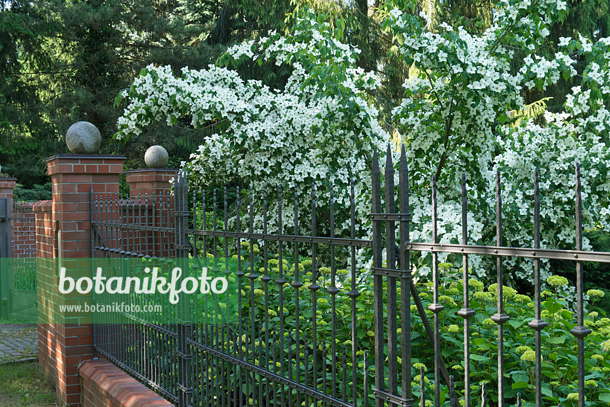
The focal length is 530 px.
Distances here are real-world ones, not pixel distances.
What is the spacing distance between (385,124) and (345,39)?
6.98 ft

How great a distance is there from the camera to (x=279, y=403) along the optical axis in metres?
3.54

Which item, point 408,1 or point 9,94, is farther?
point 9,94

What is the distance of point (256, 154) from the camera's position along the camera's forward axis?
605cm

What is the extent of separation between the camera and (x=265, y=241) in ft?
9.11

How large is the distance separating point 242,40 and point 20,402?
12.9 metres

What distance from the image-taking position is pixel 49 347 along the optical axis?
5738 millimetres

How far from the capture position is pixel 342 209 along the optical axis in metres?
5.48

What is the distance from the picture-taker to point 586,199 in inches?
179

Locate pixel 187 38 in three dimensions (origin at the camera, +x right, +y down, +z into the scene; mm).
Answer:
(-3749, -5249, 16891)

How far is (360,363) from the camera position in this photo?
11.0 ft

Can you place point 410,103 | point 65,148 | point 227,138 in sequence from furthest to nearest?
1. point 65,148
2. point 227,138
3. point 410,103

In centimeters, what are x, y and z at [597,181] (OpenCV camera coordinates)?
(264, -20, 479)

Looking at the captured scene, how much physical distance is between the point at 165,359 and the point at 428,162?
2805 millimetres

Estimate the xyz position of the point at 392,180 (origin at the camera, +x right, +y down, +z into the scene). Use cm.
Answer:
(34, -9, 206)

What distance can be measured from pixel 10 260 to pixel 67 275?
530 cm

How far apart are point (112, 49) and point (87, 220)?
1294 cm

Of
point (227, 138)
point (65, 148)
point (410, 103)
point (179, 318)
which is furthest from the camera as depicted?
point (65, 148)

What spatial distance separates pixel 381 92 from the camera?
14.1 metres

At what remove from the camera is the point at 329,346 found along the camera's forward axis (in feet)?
11.2

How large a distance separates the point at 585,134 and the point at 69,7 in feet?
50.0

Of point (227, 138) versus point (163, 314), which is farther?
point (227, 138)

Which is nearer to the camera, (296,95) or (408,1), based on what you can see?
(408,1)
